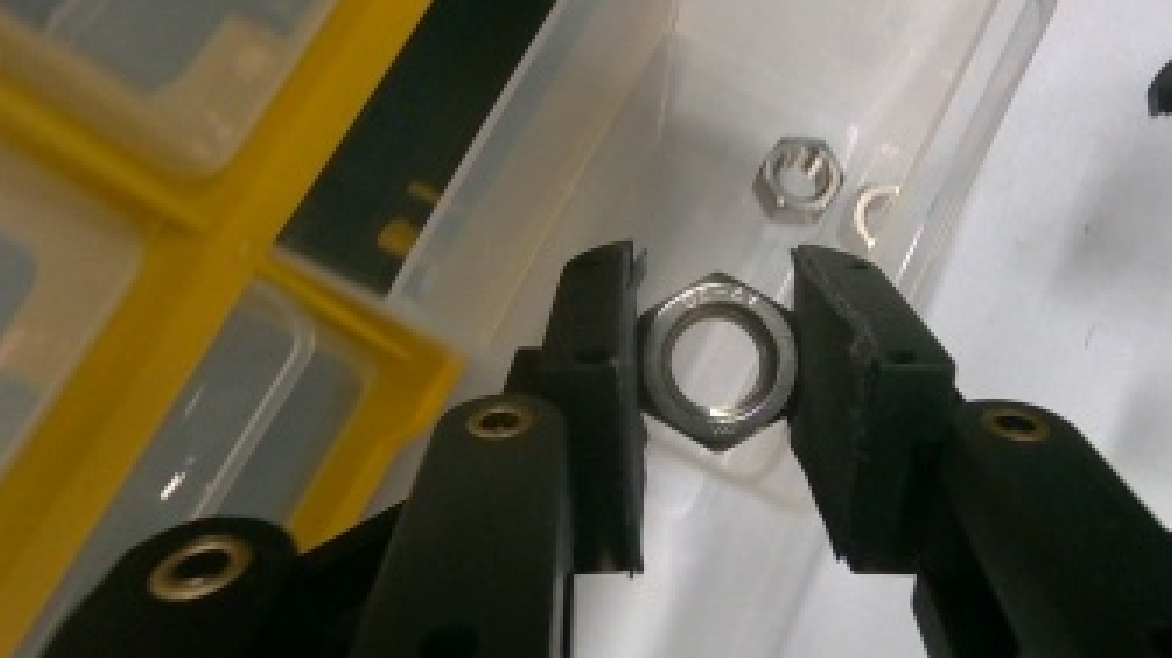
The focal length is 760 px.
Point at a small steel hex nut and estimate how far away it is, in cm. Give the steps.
Pixel: (799, 180)
Edge pixels: (781, 218), (818, 142)
Apparent span = sqrt((818 - 781)^2 + (218 - 142)^2) = 85 px
True span: about 2.2 cm
Distance = focal length * true span / apparent span = 760 * 2.2 / 85 = 19.7 cm
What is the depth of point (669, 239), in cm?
23.4
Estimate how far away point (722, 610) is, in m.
0.217
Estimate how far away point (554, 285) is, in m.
0.228
